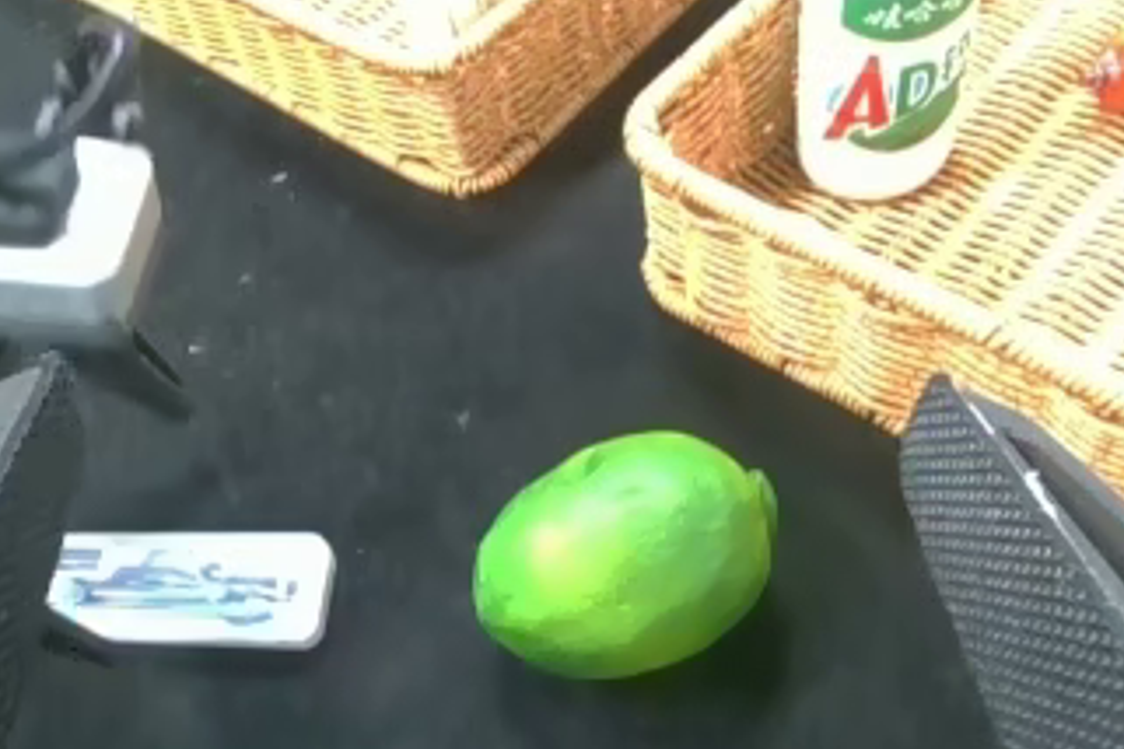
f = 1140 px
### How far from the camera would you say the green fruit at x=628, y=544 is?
0.289 metres

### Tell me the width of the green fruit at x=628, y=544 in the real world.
0.082 metres

